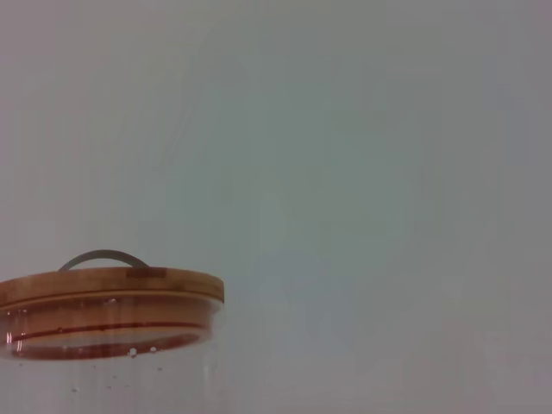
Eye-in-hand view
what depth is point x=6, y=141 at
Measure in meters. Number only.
0.432
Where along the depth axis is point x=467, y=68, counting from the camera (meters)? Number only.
0.434
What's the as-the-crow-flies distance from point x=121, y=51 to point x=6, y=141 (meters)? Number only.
0.119
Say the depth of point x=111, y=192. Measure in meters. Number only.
0.422
